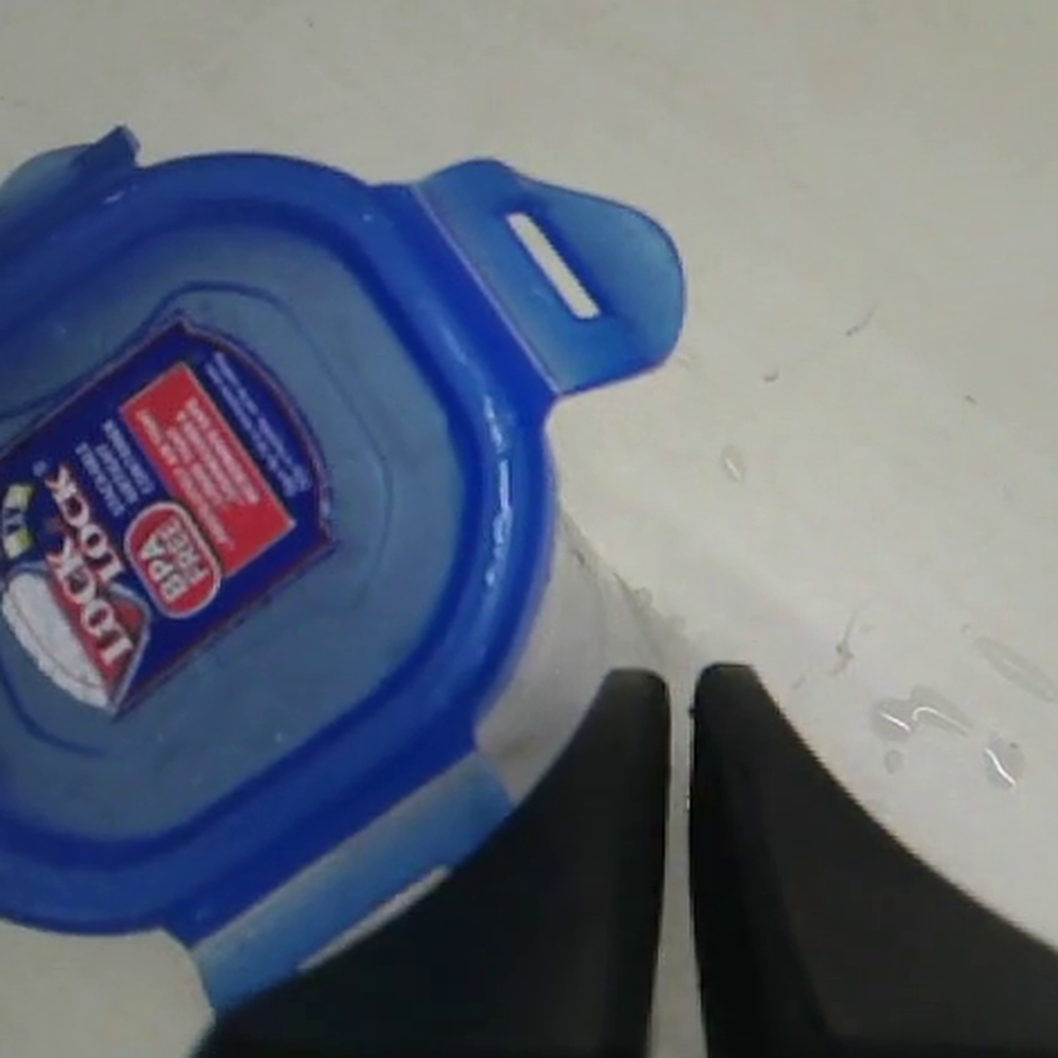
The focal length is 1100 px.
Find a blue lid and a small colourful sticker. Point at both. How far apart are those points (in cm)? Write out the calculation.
Blue lid: pixel (245, 389), depth: about 12.5 cm
Small colourful sticker: pixel (149, 511), depth: about 12.5 cm
Offset in the image plane: about 1.7 cm
Depth offset = 12.5 - 12.5 = 0.0 cm
Total distance = sqrt(offset in the image plane^2 + depth offset^2) = sqrt(1.7^2 + 0.0^2) = 1.7 cm
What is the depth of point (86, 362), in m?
0.130
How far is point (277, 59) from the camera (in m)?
0.358
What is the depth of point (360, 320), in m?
0.124
